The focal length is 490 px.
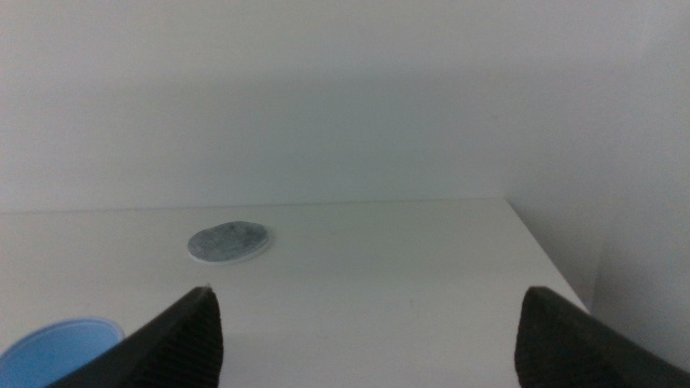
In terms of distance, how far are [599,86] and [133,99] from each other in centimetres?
57.4

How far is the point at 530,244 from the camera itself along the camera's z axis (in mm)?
542

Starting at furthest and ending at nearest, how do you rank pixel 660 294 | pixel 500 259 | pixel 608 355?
pixel 660 294, pixel 500 259, pixel 608 355

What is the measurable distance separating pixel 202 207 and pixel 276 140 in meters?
0.143

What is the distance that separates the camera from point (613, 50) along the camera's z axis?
578 mm

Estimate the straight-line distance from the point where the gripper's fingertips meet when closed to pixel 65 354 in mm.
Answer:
281

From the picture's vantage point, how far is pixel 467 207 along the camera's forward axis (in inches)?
25.12

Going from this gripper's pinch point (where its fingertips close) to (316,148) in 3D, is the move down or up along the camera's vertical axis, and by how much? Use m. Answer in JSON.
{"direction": "up", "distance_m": 0.095}

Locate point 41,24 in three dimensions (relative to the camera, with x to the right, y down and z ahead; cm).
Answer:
(-34.8, -20.2, 57.3)

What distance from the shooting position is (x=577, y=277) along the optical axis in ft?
2.319

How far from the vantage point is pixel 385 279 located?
0.486 m

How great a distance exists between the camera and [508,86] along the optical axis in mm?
597

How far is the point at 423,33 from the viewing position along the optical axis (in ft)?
1.880

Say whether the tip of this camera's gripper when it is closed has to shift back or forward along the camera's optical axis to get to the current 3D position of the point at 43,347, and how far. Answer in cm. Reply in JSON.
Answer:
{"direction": "forward", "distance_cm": 19.5}

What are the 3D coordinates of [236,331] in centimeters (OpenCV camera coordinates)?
(-8.7, 11.6, 41.8)

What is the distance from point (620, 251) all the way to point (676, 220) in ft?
0.387

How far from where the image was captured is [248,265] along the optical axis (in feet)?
1.709

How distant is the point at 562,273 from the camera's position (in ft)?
2.309

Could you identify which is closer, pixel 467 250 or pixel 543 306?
pixel 543 306

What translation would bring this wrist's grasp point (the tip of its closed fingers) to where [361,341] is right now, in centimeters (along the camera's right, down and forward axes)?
(1.2, 8.7, 28.2)

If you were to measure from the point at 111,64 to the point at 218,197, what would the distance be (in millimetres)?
208

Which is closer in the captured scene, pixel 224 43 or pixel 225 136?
pixel 224 43

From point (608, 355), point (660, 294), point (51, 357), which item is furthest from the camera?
point (660, 294)

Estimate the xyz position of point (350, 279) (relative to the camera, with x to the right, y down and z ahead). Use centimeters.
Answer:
(1.3, 8.3, 48.8)

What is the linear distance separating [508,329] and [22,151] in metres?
0.623

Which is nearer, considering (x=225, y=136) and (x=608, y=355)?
(x=608, y=355)

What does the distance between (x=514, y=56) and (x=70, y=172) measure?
0.585m
